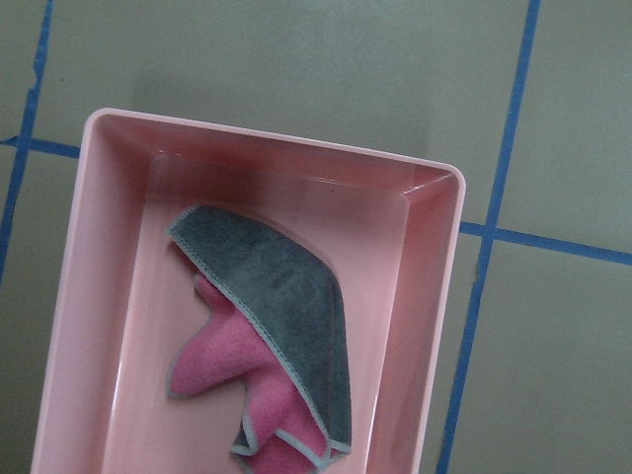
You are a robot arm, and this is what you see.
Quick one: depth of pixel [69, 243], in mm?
Around 287 mm.

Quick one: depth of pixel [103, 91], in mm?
Around 386 mm.

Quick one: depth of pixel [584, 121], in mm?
Around 407 mm.

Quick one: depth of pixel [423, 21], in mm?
Around 399 mm.

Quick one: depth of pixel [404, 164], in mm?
Around 305 mm.

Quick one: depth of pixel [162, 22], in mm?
Around 388 mm.

